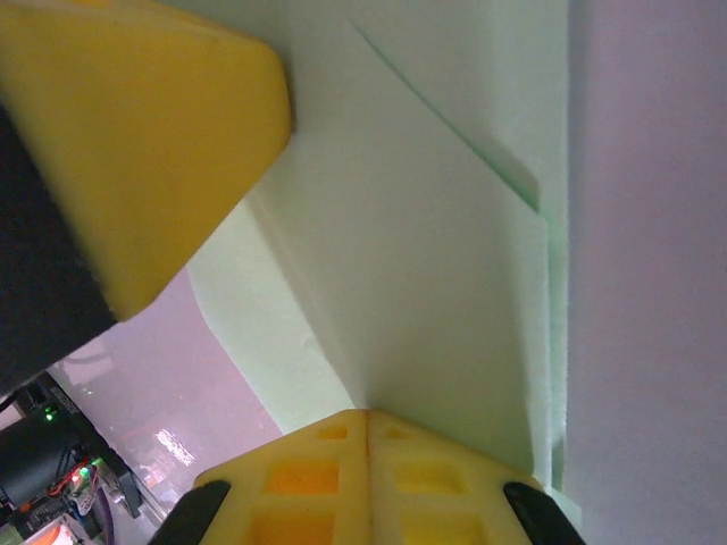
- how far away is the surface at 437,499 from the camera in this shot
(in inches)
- Approximately 2.4 inches.
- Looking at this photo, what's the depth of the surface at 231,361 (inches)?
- Estimated at 5.0 inches.
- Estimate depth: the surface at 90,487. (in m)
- That's 0.389 metres.
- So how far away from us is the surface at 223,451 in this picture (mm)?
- Roughly 169 millimetres.
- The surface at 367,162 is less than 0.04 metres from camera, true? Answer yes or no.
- No.
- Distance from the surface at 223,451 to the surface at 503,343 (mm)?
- Close to 141 millimetres.
